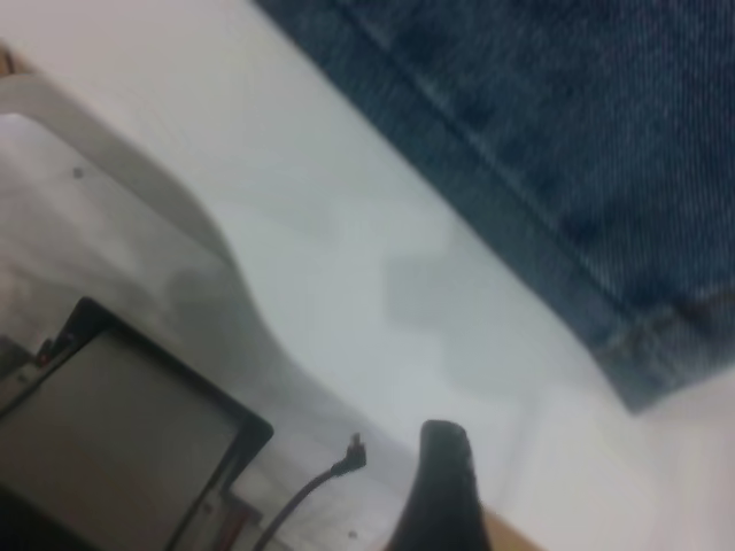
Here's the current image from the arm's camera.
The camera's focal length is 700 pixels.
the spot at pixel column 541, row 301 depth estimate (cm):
20.2
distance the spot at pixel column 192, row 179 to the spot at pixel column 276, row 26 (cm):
4.9
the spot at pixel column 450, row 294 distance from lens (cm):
20.4
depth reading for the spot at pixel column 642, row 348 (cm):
19.7
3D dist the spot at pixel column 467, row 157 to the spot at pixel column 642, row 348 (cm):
7.3
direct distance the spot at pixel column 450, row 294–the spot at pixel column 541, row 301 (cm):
2.6
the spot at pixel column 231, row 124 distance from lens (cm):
19.1
